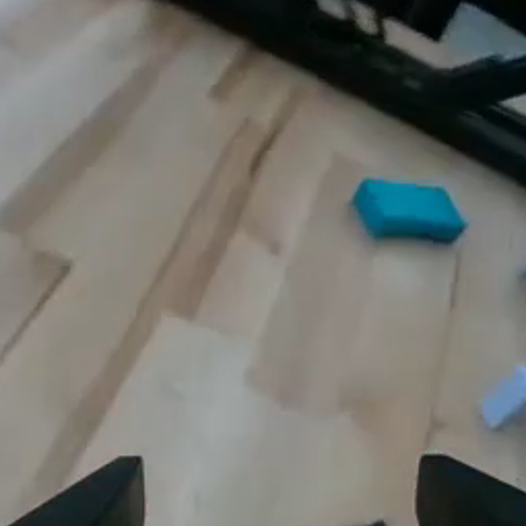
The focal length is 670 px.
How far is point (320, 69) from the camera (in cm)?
48.1
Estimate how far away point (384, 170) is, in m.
0.43
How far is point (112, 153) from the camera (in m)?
0.35
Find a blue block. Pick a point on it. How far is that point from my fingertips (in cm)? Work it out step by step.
Where the fingertips would meet: pixel (287, 480), depth ≈ 11.0 cm
Blue block: pixel (409, 211), depth ≈ 38.4 cm
Ahead = object depth - fingertip depth = 38.4 - 11.0 = 27.4 cm
Right of the fingertips ≈ 9.6 cm
Down from the fingertips ≈ -10.7 cm
Total distance = sqrt(ahead^2 + right^2 + down^2) = sqrt(27.4^2 + 9.6^2 + (-10.7)^2) = 30.9 cm
